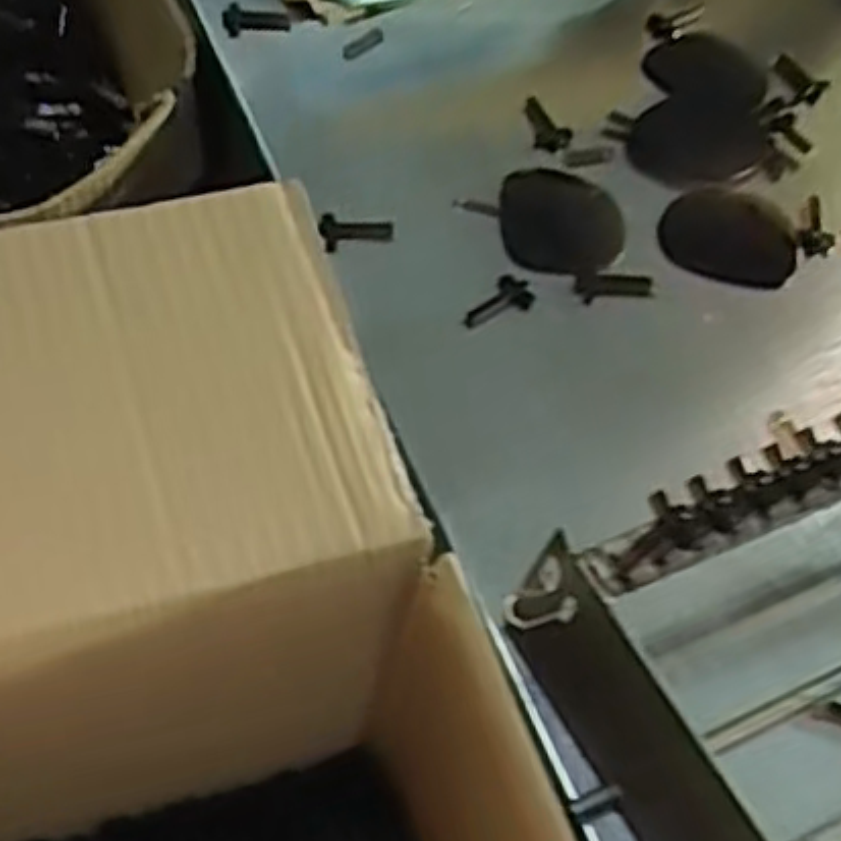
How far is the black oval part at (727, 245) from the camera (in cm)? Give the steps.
Opposite edges: (658, 221), (798, 253)
Physical size ≈ 5.8 cm
Size in the image = √((798 − 658)² + (253 − 221)²) = 144 px
Focal length ≈ 1150 px
Depth = focal length × physical size ÷ size in the image = 1150 × 5.8 ÷ 144 = 46.3 cm
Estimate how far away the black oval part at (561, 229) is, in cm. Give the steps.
Opposite edges: (498, 223), (625, 223)
Physical size ≈ 5.0 cm
Size in the image = 625 − 498 = 127 px
Depth = focal length × physical size ÷ size in the image = 1150 × 5.0 ÷ 127 = 45.3 cm
